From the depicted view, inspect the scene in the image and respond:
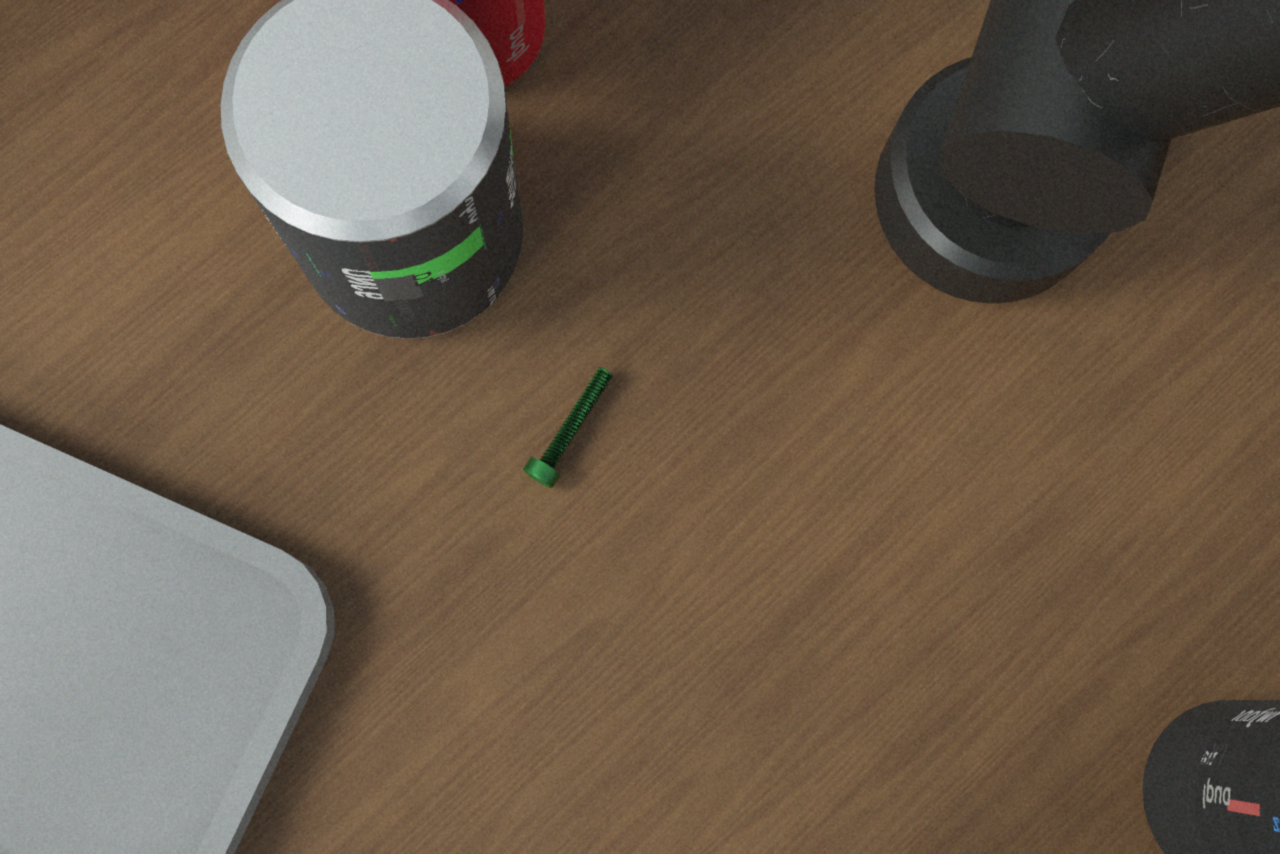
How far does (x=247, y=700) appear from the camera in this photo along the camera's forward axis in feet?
1.46

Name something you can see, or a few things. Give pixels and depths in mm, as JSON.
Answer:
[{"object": "bolt", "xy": [567, 431], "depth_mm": 459}]

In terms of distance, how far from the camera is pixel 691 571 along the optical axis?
0.46m

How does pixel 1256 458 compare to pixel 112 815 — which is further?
pixel 1256 458

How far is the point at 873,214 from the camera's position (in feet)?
1.59

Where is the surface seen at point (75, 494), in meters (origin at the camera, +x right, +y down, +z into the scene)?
(-0.180, 0.021, 0.454)

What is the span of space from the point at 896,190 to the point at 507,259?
12.5 cm

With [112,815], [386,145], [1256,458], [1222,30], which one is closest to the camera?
[1222,30]

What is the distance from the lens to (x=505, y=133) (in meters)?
0.38

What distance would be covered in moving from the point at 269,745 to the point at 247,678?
0.03 metres

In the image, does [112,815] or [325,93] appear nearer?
[325,93]

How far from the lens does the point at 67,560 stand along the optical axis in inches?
17.73

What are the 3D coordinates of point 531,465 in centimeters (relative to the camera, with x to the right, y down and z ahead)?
(-3.5, 1.2, 45.4)

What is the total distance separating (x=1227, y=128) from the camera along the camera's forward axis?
495 millimetres

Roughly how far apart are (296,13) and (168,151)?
0.13 m

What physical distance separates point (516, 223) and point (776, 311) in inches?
3.67

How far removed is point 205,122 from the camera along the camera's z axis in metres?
0.48

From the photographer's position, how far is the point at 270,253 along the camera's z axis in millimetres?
474
